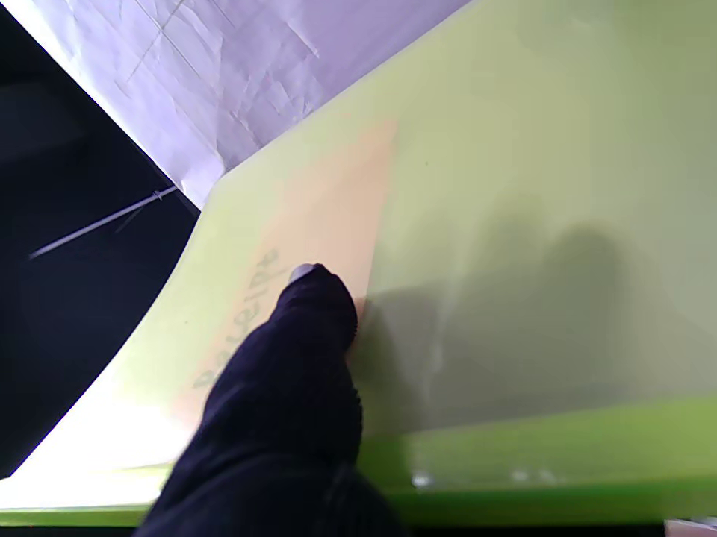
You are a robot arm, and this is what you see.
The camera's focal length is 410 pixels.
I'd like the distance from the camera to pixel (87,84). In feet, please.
2.5
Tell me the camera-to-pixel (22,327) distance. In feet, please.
6.0
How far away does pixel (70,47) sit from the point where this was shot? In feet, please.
2.4
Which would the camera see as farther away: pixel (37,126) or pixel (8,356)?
pixel (37,126)
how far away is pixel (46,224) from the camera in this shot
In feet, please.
6.5
